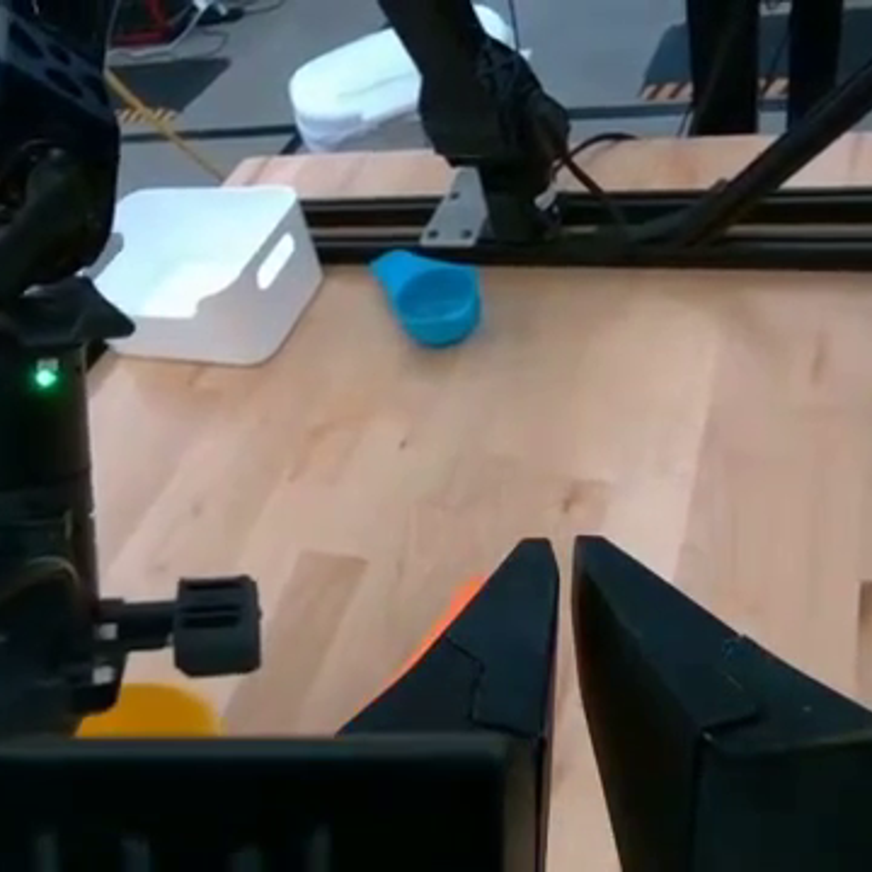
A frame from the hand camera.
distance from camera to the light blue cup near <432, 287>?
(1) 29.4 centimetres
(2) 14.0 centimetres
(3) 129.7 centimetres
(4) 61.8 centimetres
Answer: 4
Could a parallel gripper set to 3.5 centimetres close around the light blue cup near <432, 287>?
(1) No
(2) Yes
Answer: 1
